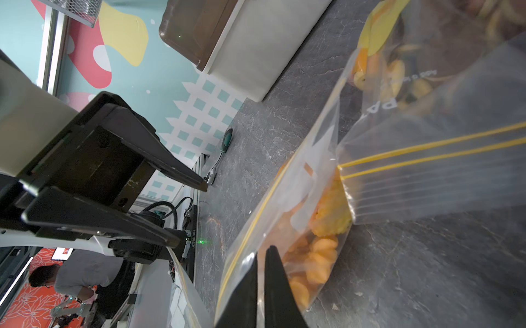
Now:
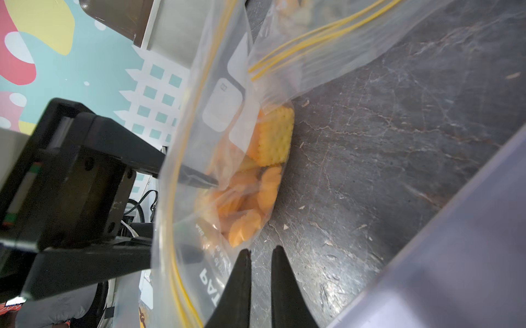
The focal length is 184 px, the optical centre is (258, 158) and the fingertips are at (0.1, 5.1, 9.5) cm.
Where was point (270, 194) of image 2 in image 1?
[322, 272]
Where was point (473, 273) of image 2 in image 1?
out of view
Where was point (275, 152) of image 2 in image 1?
[334, 223]
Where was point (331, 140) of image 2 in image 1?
[406, 229]
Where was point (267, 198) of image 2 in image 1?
[318, 275]
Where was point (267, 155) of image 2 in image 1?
[324, 225]
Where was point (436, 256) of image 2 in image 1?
out of view
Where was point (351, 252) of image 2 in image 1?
out of view
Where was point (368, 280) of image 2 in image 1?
out of view
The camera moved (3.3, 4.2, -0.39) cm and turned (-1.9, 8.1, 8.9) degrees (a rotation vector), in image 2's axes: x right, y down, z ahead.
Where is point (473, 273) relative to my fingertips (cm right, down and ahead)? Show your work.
Same point in image 1: out of view, so can't triangulate
Depth ≈ 8.2 cm
Right of the camera ≈ 9.6 cm
Down from the camera ≈ 4.8 cm
From the fingertips = (right, down, depth) - fingertips = (9.6, 4.8, 8.2) - (0.1, 5.1, 9.5) = (9.5, -0.3, -1.3) cm
Is that point where the fingertips would close? no
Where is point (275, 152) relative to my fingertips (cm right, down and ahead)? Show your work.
Same point in image 1: (334, 223)
Lens distortion: small, but non-square pixels can throw off triangulation
Depth ≈ 16.9 cm
Right of the camera = (x - centre x) × depth / focal length = (275 - 258) × 16.9 / 184 = 1.6 cm
Down from the camera = (y - centre y) × depth / focal length = (152 - 158) × 16.9 / 184 = -0.6 cm
From the fingertips = (right, down, depth) - fingertips = (1.6, -0.6, 16.9) - (0.1, 5.1, 9.5) = (1.5, -5.7, 7.4) cm
Is that point where the fingertips would close? no
